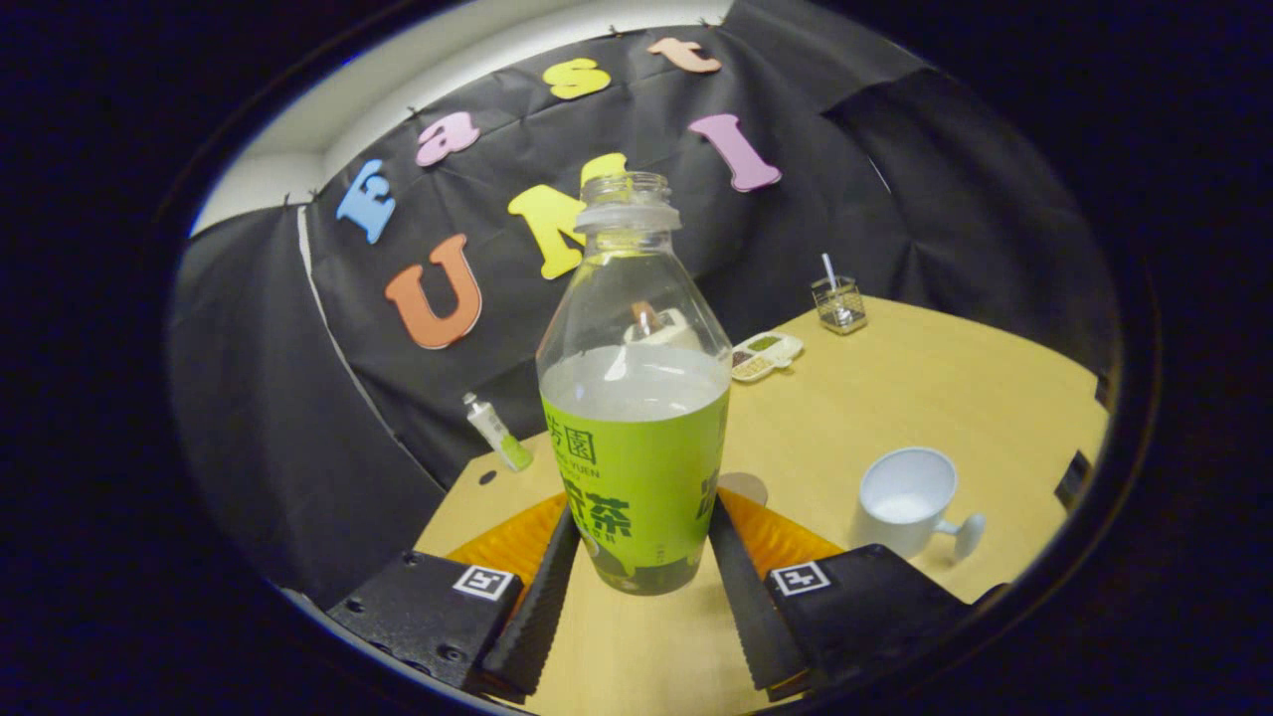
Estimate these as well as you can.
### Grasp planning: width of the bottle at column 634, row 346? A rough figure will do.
Just about 2 in.

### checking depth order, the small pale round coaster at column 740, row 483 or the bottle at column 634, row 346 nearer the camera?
I'd say the bottle.

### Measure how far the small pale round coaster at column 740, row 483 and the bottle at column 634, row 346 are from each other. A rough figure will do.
Best guess: 13 in.

